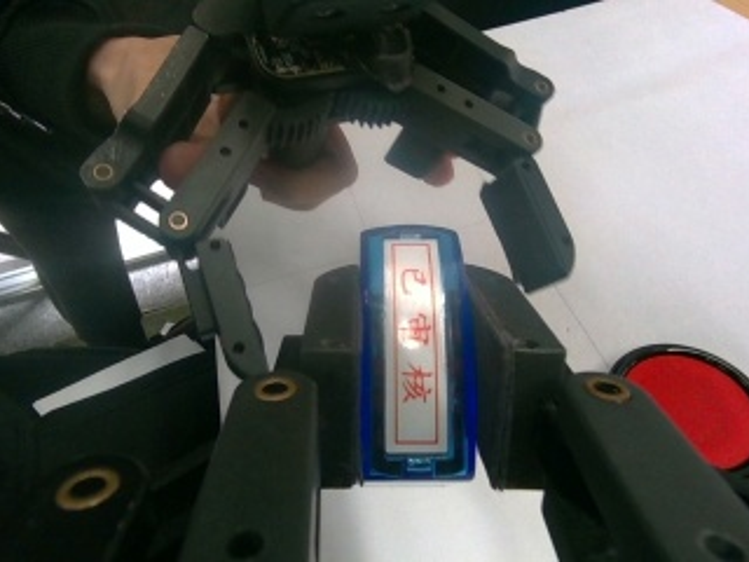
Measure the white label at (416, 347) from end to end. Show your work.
Physical size ≈ 4.0 cm
Edge pixels: (416, 240), (416, 453)
Apparent size = 453 - 240 = 213 px
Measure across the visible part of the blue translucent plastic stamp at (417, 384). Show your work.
Physical size ≈ 4.7 cm
Edge pixels: (416, 228), (419, 478)
Apparent size = sqrt((419 - 416)^2 + (478 - 228)^2) = 250 px
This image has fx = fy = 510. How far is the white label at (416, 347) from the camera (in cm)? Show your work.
Distance from the camera = focal length * physical size / apparent size = 510 * 4.0 / 213 = 9.6 cm
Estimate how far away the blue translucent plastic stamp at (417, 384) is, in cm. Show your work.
Distance from the camera = focal length * physical size / apparent size = 510 * 4.7 / 250 = 9.6 cm
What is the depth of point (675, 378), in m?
0.237
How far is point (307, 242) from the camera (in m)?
0.346
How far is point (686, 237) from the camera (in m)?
0.304
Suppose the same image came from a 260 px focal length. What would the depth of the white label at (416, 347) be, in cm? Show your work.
Distance from the camera = focal length * physical size / apparent size = 260 * 4.0 / 213 = 4.9 cm
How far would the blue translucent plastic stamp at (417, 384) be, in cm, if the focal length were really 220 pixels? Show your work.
Distance from the camera = focal length * physical size / apparent size = 220 * 4.7 / 250 = 4.1 cm
